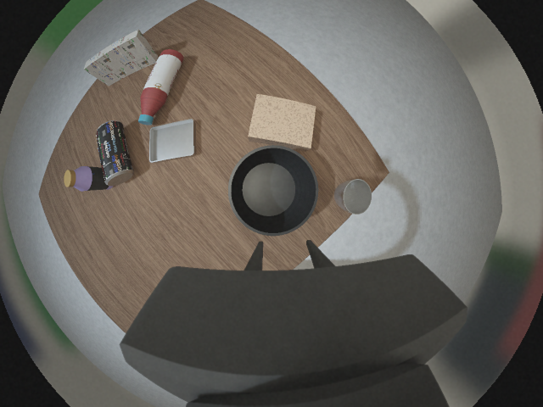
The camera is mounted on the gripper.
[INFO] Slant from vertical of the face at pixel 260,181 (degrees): 90 deg
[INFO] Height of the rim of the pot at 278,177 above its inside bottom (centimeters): 8 cm
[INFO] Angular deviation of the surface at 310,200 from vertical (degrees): 3 deg
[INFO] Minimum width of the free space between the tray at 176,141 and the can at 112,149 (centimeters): 4 cm
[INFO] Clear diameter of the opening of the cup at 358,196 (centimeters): 6 cm
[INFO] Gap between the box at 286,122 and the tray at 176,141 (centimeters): 10 cm
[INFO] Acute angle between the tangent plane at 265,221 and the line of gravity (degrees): 11 deg
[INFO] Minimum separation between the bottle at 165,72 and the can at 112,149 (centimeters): 4 cm
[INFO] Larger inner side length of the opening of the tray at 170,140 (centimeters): 9 cm
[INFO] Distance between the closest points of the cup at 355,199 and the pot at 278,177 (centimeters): 6 cm
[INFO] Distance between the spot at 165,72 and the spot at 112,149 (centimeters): 18 cm
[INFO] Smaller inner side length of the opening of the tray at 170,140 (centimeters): 7 cm
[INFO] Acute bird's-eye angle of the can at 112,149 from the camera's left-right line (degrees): 67 deg
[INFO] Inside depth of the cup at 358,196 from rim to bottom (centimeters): 4 cm
